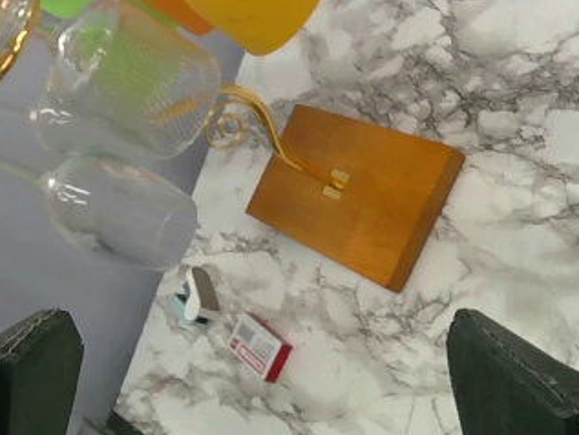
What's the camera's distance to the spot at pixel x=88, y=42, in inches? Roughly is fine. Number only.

14

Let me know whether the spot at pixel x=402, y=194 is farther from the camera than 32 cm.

Yes.

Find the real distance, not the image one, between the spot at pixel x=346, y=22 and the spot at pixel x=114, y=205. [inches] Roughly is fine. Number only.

15

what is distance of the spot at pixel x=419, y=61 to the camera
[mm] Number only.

636

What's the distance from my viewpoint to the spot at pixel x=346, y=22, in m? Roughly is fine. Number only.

0.73

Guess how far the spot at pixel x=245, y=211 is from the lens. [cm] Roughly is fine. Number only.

71

